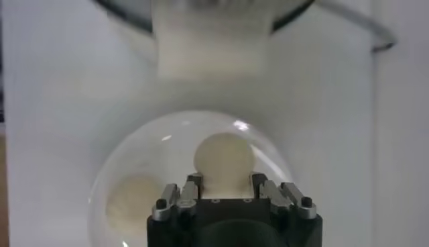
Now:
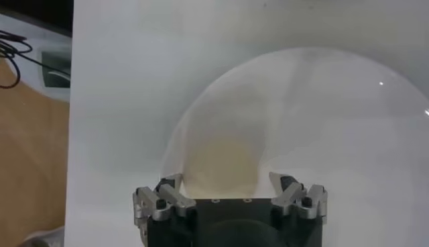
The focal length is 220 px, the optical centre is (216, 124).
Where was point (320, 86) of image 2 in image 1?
[198, 134]
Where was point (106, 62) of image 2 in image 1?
[37, 126]
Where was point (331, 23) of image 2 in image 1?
[203, 91]
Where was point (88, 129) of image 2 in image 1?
[25, 179]
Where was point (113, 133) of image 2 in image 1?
[48, 180]
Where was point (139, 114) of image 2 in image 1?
[68, 164]
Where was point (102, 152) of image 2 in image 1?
[39, 196]
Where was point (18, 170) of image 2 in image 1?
out of view
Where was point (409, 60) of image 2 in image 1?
[254, 112]
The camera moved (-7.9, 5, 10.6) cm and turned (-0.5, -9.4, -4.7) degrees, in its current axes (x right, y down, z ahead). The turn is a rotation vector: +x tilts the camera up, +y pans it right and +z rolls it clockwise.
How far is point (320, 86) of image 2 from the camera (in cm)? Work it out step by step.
Match in image 1: (198, 134)
Lens distortion: small
Corrected for the turn = (198, 134) rotated by (0.5, 9.4, 4.7) degrees = (233, 132)
Shift in x = 233 − 320 = -87 px
Pixels from centre = 233 − 216 = 17 px
Depth = (focal length × move right − pixels from centre × move ahead) / shift = (220 × (-7.9) − 17 × 10.6) / (-87) = (-1738 − 180.2) / (-87) = -1918.2 / (-87) = 22.0 cm
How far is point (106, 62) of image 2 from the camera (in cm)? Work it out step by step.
Match in image 1: (37, 126)
Lens distortion: small
Corrected for the turn = (37, 126) rotated by (0.5, 9.4, 4.7) degrees = (91, 112)
Shift in y = 112 − 62 = 50 px
Pixels from centre = 112 − 124 = -12 px
Depth = (focal length × move down − pixels from centre × move ahead) / shift = (220 × 5 − (-12) × 10.6) / 50 = (1100 − (-127.2)) / 50 = 1227.2 / 50 = 24.5 cm
